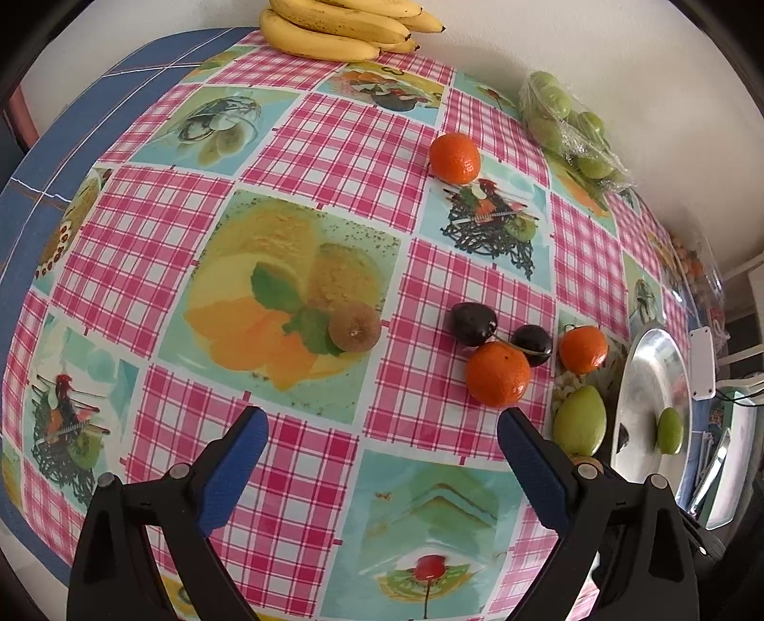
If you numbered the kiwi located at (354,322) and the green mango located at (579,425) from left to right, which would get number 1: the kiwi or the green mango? The kiwi.
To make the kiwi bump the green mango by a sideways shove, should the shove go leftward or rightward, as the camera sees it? Rightward.
